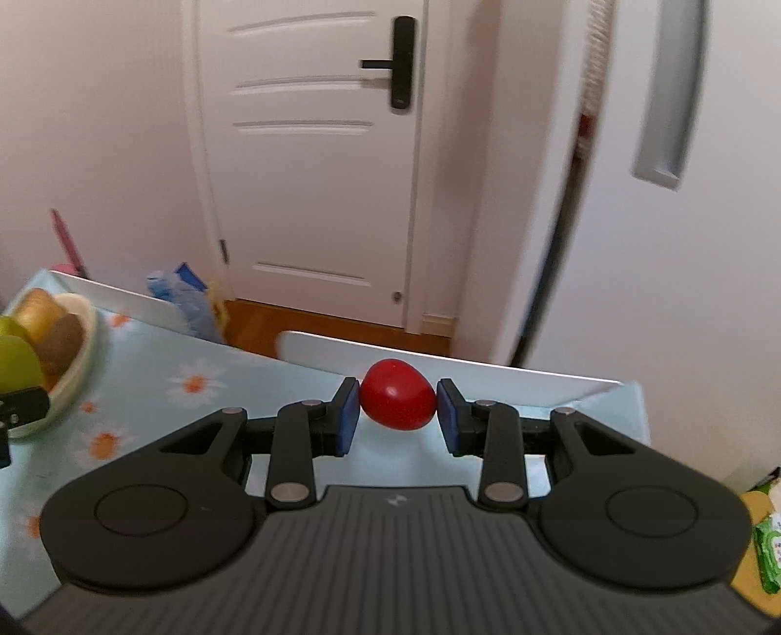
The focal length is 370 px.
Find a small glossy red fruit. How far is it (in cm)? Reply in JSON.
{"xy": [398, 402], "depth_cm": 13.1}
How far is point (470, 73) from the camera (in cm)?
81.1
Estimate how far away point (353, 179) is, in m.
1.076
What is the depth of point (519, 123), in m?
0.342
